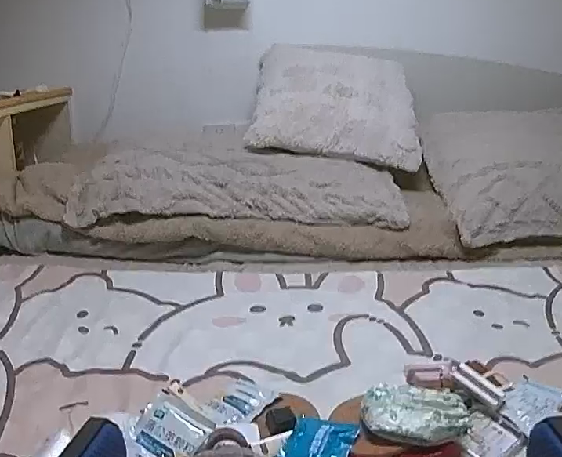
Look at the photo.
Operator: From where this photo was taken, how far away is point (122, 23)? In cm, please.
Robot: 118.6 centimetres.
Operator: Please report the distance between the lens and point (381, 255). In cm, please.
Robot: 89.2 centimetres.
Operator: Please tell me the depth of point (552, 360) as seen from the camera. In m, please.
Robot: 0.555 metres.
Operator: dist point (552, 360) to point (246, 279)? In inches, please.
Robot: 19.9 inches.
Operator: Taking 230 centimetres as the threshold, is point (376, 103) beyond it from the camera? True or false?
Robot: False.
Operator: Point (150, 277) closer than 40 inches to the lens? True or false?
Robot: True.
